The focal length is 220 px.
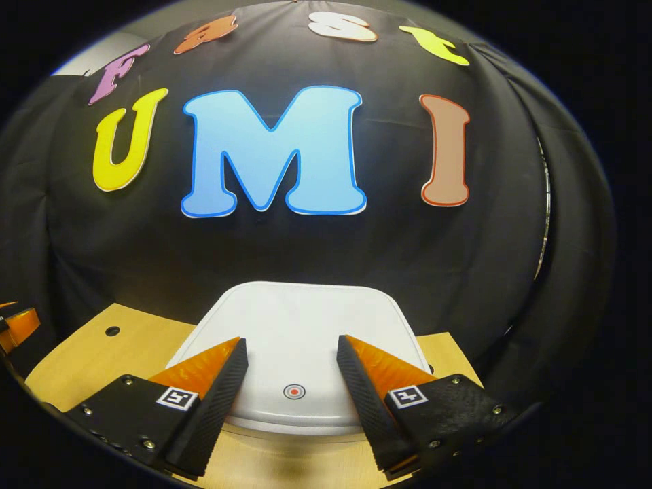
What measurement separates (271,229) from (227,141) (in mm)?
203

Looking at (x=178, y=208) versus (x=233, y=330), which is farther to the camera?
(x=178, y=208)

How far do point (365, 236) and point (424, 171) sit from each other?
196 millimetres

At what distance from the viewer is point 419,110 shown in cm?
33.5

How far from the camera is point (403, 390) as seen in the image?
69mm

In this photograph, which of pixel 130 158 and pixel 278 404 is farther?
pixel 130 158

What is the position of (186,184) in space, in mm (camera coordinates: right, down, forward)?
(-258, -134, 333)

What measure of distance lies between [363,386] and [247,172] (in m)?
0.364

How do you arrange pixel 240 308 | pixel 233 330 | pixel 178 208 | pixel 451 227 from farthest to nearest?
pixel 451 227 > pixel 178 208 > pixel 240 308 > pixel 233 330

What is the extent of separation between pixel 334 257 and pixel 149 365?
0.523 m

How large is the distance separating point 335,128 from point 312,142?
55mm

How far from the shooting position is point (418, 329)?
1.742 ft

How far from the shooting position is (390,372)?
0.311ft

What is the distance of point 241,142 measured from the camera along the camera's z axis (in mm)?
314

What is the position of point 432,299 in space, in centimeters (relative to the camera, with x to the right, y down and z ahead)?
(28.4, 15.7, 49.9)

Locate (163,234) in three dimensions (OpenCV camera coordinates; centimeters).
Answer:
(-34.8, -2.8, 37.1)

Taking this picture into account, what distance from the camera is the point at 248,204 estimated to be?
35.9cm

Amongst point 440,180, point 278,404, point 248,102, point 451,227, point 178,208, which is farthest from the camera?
point 451,227

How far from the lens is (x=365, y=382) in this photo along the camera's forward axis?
87 millimetres

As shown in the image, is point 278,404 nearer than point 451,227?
Yes

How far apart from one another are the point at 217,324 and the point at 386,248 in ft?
1.174

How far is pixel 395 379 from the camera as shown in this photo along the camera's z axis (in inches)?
3.40

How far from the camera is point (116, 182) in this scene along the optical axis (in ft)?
1.012
